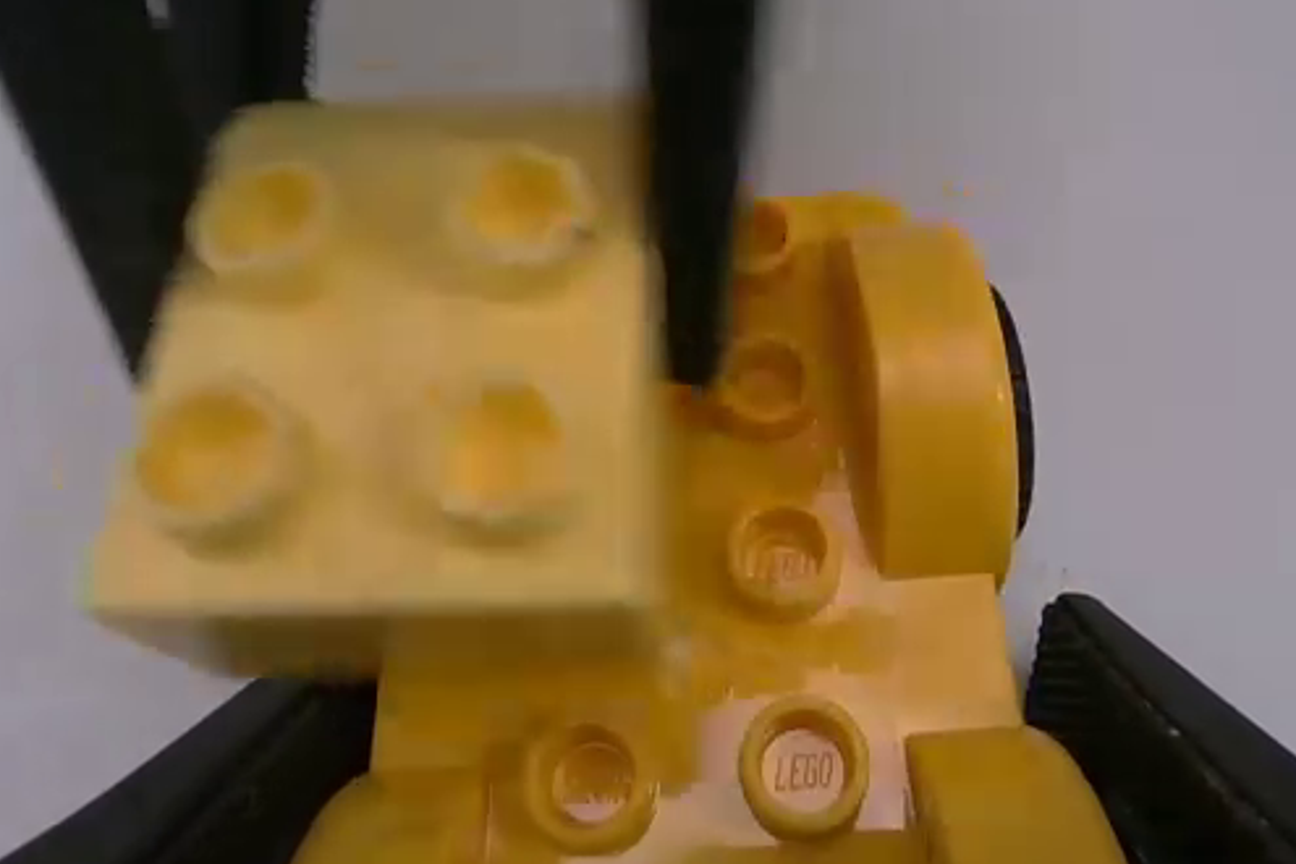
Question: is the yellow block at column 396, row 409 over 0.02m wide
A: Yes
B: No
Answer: A: Yes

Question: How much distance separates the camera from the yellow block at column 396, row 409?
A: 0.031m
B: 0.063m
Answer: B: 0.063m

